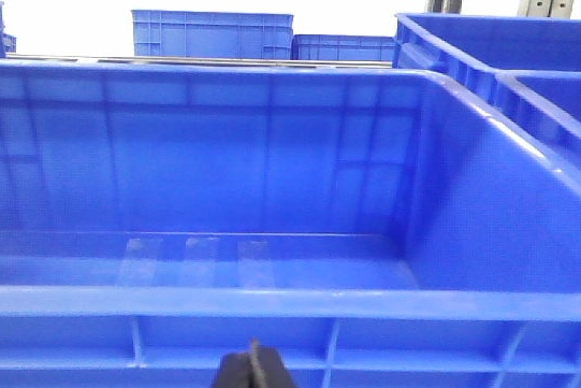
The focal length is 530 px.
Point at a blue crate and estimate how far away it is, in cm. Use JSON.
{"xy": [163, 32], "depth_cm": 142.0}
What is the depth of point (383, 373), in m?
0.199
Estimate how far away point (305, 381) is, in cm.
19.9
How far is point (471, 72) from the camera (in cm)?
49.8
